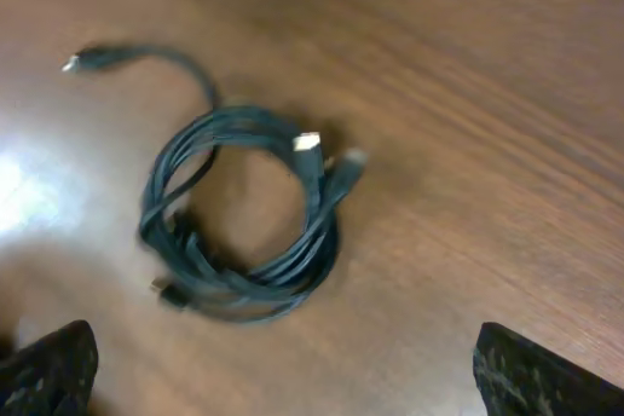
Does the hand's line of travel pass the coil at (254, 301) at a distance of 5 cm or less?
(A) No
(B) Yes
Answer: A
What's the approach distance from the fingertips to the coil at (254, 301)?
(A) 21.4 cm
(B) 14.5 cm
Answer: B
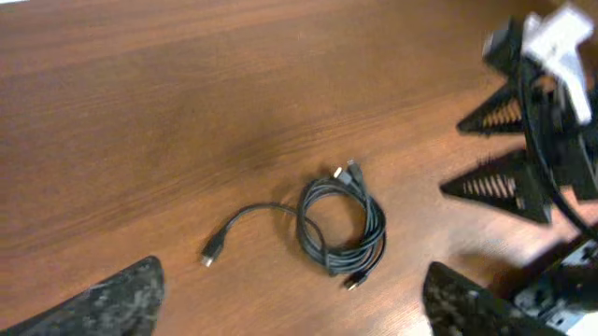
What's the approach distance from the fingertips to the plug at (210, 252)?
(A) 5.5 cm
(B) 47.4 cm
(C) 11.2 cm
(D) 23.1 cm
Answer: D
